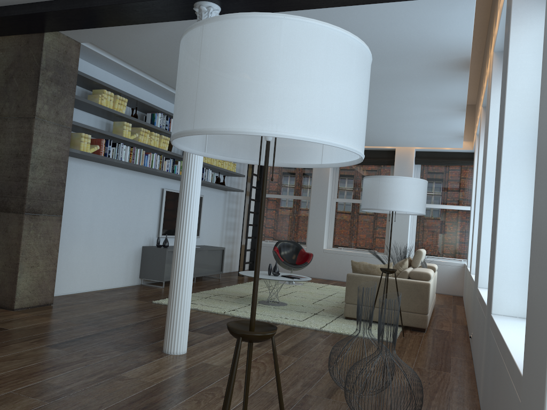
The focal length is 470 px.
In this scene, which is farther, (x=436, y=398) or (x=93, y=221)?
(x=93, y=221)

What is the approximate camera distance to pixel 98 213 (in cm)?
647

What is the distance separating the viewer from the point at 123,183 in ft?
22.7

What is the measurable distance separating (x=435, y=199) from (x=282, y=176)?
357cm

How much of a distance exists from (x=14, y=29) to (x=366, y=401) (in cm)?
488

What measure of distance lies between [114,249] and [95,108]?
2.08m

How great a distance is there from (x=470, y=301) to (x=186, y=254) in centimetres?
374

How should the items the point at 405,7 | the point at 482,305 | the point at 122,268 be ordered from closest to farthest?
the point at 482,305 → the point at 405,7 → the point at 122,268

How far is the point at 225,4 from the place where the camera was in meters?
3.92

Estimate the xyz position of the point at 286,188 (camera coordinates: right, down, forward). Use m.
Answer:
(0.32, -0.40, 11.50)

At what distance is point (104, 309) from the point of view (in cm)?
533

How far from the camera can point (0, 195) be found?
5.03 m

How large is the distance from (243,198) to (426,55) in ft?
21.2

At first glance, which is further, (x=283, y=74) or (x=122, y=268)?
(x=122, y=268)

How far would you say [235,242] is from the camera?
1060 cm

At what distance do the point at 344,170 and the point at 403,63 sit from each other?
5864mm

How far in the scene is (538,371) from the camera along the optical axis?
4.24 feet

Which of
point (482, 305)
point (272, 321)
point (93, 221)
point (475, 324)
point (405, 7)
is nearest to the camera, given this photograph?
point (482, 305)

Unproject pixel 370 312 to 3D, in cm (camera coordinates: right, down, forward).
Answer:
(68, 75, 330)

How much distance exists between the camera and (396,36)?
4.52 metres

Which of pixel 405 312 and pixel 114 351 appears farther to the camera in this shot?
pixel 405 312

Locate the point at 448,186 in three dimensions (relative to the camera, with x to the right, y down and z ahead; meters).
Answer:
(3.76, -0.40, 10.18)

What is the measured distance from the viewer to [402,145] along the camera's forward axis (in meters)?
9.86
